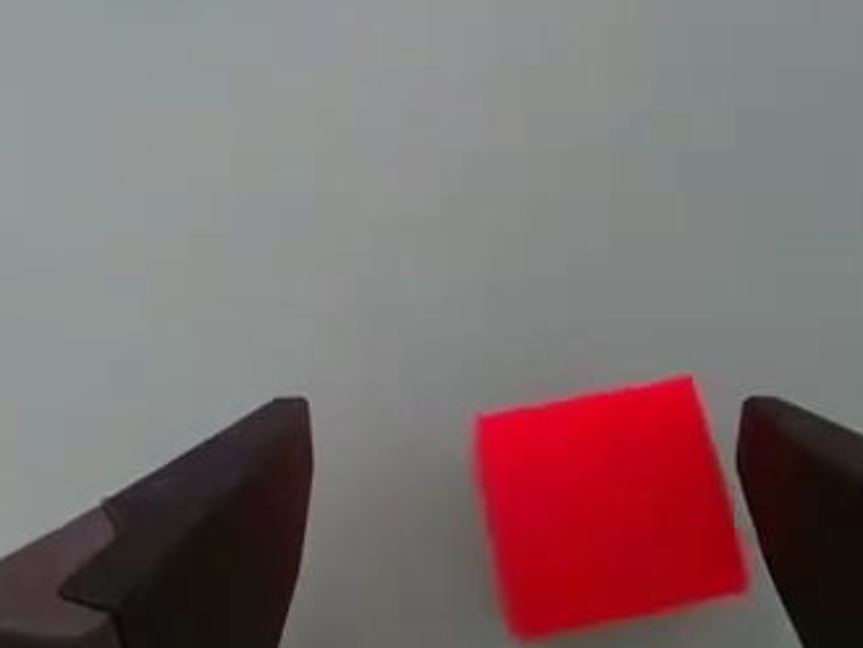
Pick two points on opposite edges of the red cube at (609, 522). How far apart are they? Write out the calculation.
Real span ≈ 2.7 cm
Endpoints: (582, 396), (630, 617)
Span in pixels = √((630 − 582)² + (617 − 396)²) = 226 px
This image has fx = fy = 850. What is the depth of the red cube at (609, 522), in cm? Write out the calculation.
Distance = focal length × real span ÷ span in pixels = 850 × 2.7 ÷ 226 = 10.2 cm
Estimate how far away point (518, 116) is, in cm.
15.8
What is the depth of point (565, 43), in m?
0.163
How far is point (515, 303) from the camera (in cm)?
14.6
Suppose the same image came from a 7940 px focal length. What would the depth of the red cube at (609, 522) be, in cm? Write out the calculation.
Distance = focal length × real span ÷ span in pixels = 7940 × 2.7 ÷ 226 = 94.9 cm
